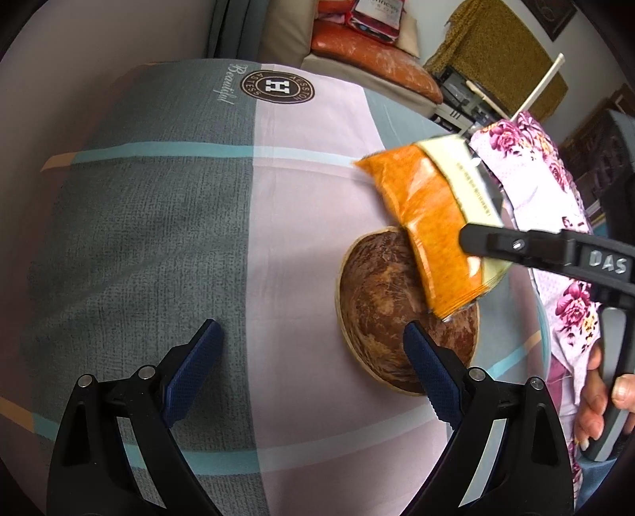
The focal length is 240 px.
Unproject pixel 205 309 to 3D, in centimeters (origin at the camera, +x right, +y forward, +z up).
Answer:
(-5.4, 11.7, -2.7)

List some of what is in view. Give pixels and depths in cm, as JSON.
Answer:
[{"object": "wrapper", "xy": [432, 222], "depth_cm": 13.5}, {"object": "bowl", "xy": [380, 302], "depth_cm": 15.1}]

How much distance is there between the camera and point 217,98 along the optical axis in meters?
0.184

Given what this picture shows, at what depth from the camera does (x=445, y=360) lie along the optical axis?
79 mm

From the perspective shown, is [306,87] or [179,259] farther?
[306,87]

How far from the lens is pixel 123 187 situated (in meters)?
0.123

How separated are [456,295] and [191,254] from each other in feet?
0.502

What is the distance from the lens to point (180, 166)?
143 mm

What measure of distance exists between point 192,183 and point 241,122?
7.9 cm

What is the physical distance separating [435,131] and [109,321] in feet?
1.372

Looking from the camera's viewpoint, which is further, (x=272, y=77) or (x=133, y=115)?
(x=272, y=77)

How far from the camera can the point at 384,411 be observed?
0.124m

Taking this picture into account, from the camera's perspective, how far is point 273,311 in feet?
0.421

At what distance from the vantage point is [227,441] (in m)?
0.093

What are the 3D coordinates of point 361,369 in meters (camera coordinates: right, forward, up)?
(0.030, 0.131, -0.065)

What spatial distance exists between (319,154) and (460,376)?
0.181 metres

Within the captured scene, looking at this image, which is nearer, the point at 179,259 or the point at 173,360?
the point at 173,360

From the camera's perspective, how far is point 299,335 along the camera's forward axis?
0.420 feet
